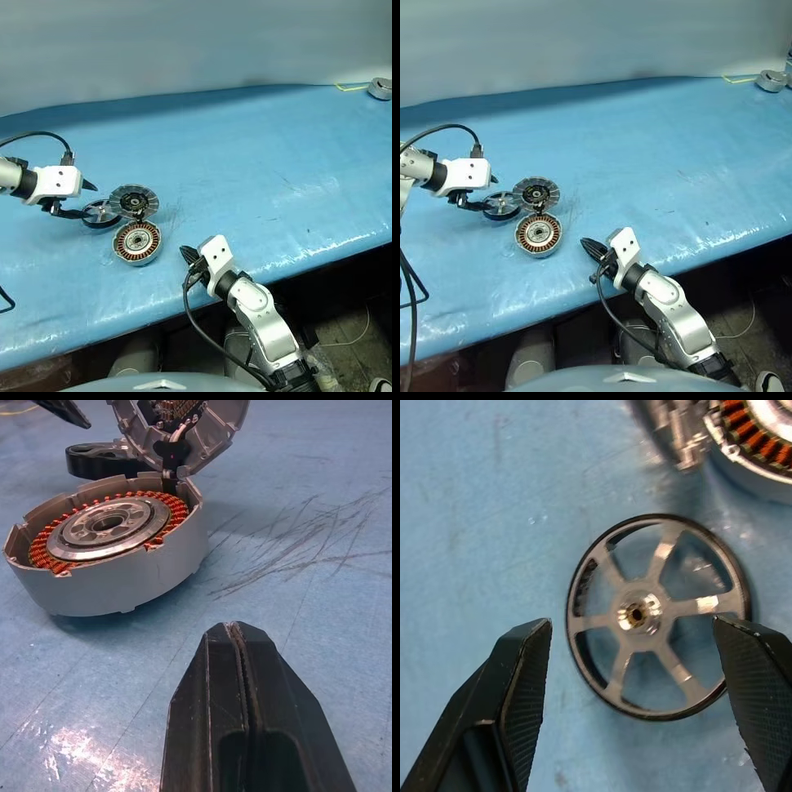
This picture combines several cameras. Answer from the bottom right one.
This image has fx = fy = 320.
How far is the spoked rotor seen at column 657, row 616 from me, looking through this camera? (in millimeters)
143 millimeters
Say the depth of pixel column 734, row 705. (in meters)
0.091 meters
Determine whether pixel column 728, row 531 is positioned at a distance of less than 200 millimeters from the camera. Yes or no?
Yes
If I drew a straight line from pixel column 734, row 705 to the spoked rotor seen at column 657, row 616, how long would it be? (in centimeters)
5.8 centimeters
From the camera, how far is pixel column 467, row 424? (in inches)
8.0 inches
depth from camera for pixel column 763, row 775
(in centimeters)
7.3 centimeters
